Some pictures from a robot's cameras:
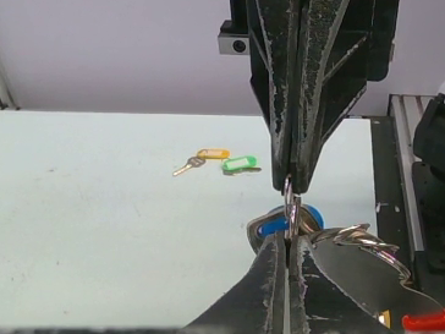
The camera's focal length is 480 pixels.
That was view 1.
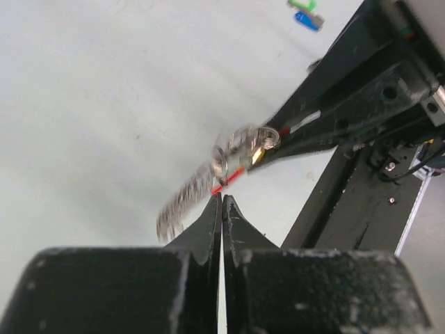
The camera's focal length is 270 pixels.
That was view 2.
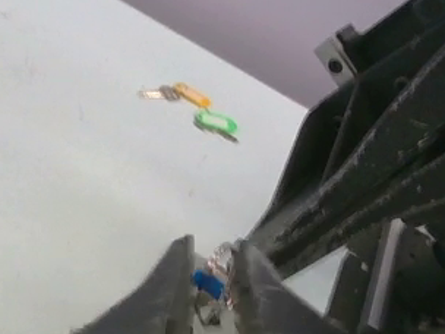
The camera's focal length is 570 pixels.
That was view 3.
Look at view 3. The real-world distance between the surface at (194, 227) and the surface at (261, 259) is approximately 408 millimetres.
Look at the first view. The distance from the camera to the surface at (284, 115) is 162 millimetres.
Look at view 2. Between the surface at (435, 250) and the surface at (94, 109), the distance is 555 millimetres.
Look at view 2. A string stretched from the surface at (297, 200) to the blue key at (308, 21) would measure 322 millimetres.
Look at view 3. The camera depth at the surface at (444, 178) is 166 millimetres.
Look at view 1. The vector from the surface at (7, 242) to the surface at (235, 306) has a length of 590 millimetres.
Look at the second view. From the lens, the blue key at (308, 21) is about 479 millimetres away.
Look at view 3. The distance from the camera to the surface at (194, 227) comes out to 531 millimetres.
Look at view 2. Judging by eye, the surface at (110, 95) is 368 millimetres from the camera.
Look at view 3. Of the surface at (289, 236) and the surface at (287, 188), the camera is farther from the surface at (287, 188).
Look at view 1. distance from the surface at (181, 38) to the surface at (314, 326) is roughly 818 millimetres
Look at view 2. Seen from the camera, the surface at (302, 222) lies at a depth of 395 millimetres.
